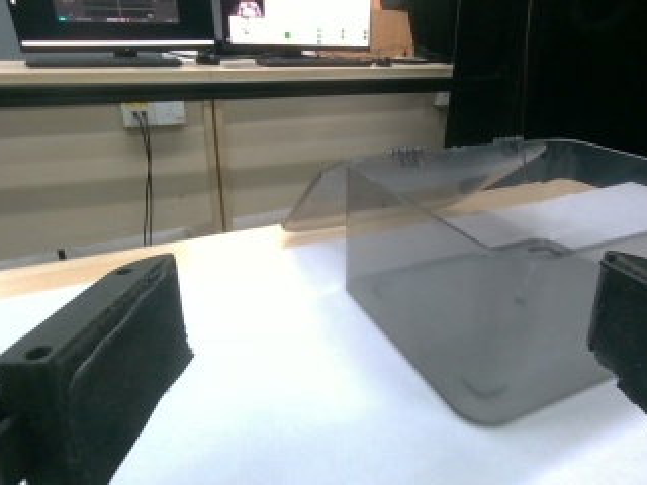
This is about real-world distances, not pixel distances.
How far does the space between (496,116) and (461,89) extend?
17.8cm

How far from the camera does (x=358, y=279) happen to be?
30.8cm

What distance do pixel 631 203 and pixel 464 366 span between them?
234 millimetres

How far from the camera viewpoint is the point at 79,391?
6.2 cm

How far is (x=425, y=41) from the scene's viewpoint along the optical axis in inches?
78.64

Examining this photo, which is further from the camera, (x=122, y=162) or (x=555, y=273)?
(x=122, y=162)

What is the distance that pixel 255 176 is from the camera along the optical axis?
154.4 centimetres

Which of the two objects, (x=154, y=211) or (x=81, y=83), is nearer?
(x=81, y=83)

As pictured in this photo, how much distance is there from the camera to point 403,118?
1.714 m

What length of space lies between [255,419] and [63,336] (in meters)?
0.178

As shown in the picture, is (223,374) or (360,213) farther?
(360,213)

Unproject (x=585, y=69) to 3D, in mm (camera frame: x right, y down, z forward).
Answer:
(793, -524, 1286)

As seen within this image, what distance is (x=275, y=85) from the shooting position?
1061 millimetres

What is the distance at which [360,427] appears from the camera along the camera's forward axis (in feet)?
0.719

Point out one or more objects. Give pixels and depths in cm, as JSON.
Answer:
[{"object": "box", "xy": [520, 304], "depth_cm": 18.7}]

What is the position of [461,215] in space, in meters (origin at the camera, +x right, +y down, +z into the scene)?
(0.122, -0.024, 0.382)

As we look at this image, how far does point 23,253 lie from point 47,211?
0.146 m

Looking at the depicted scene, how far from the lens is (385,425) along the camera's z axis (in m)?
0.221
